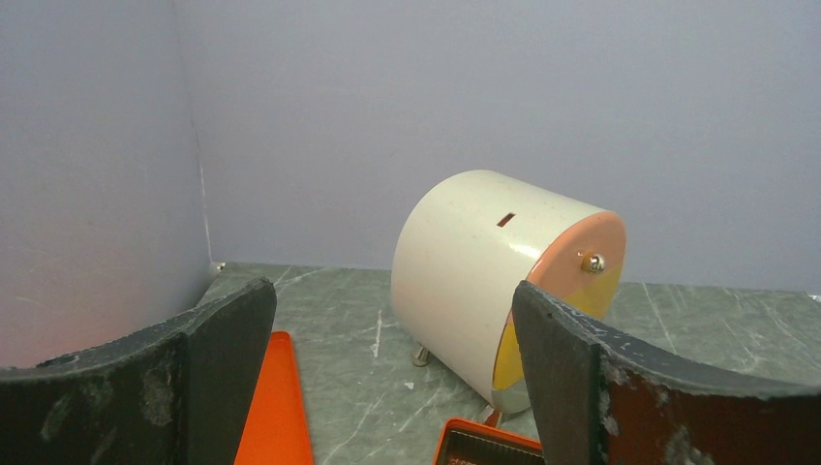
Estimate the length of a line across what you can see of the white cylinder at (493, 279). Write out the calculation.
Physical size: about 22.4 cm
Edges: (432, 353), (562, 197)
Size in the image = sqrt((562 - 432)^2 + (353 - 197)^2) = 203 px
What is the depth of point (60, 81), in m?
0.387
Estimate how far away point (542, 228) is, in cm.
39.2
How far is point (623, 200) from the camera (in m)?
0.725
